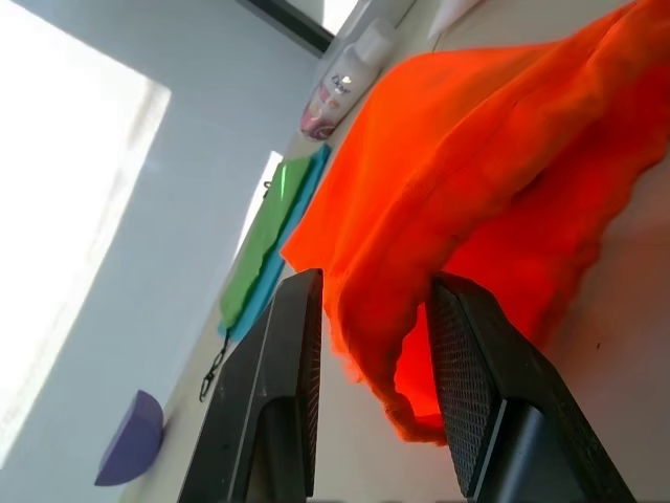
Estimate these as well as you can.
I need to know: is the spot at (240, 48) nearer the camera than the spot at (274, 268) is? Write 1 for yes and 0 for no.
0
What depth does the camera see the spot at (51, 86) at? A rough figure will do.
0.73 m.
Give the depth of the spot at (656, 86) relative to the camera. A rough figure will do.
0.09 m.
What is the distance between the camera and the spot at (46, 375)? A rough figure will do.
0.71 m.
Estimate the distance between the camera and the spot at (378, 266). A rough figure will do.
0.09 m.
